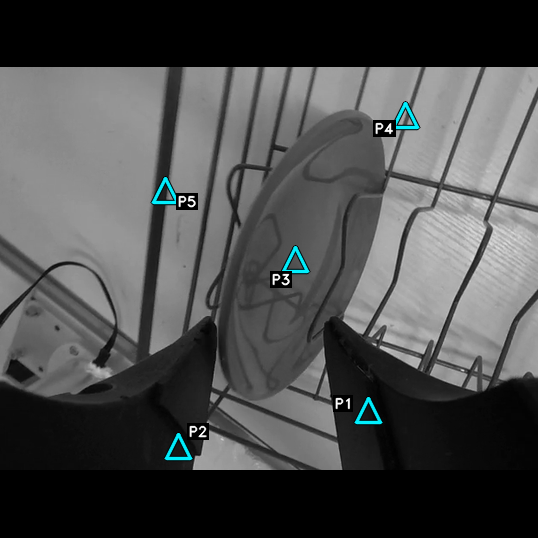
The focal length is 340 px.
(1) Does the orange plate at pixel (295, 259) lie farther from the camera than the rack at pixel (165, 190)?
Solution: no
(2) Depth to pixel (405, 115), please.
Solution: 21 cm
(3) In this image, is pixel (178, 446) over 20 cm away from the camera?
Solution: no
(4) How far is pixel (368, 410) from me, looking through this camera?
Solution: 7 cm
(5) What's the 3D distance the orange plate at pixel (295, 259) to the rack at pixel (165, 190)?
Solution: 16 cm
